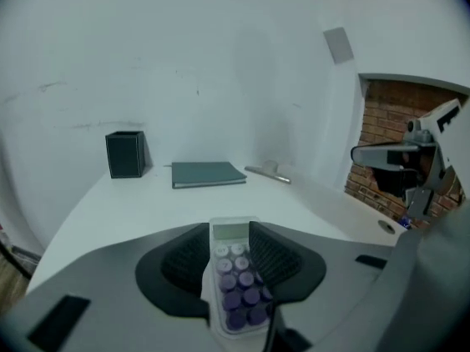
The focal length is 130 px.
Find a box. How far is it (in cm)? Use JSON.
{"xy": [125, 154], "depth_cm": 28.6}
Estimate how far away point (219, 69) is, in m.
0.39
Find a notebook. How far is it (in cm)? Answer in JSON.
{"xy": [206, 174], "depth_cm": 38.1}
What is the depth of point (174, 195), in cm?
28.6
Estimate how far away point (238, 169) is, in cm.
50.2
